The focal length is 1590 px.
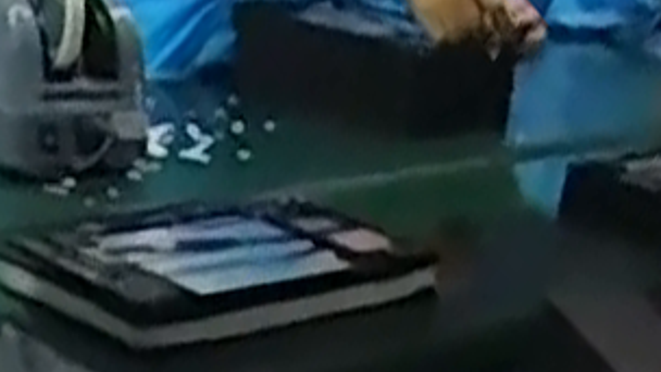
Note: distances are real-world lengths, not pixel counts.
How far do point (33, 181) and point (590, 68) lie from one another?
1.174 metres

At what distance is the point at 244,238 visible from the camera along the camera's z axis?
106.7cm

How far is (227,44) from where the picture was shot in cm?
155.4

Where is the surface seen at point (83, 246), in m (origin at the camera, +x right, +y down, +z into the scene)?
(-0.155, 0.038, 1.004)

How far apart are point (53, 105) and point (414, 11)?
457 millimetres

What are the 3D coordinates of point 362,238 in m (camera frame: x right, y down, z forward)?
(0.022, 0.036, 1.086)

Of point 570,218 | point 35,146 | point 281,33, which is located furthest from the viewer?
point 281,33

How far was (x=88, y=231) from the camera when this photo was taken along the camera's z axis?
1037 mm

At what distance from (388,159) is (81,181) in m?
0.524

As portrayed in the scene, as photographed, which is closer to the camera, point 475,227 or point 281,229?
point 281,229

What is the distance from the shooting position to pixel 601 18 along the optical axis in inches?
86.20

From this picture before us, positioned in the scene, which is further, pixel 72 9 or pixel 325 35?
pixel 325 35

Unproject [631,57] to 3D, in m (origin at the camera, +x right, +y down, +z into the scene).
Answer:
(0.406, -0.173, 2.133)

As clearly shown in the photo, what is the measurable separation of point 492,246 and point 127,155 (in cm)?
47.7

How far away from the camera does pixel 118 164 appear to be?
1.237 metres

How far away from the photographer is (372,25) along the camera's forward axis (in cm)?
158.6

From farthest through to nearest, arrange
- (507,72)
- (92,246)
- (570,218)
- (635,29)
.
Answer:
(635,29), (507,72), (570,218), (92,246)

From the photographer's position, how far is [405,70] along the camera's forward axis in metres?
1.581

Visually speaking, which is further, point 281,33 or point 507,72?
point 281,33

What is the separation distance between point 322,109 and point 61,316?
0.759m

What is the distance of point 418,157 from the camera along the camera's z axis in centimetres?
162.4

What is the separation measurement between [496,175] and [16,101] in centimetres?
49.9

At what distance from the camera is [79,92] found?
1227 millimetres
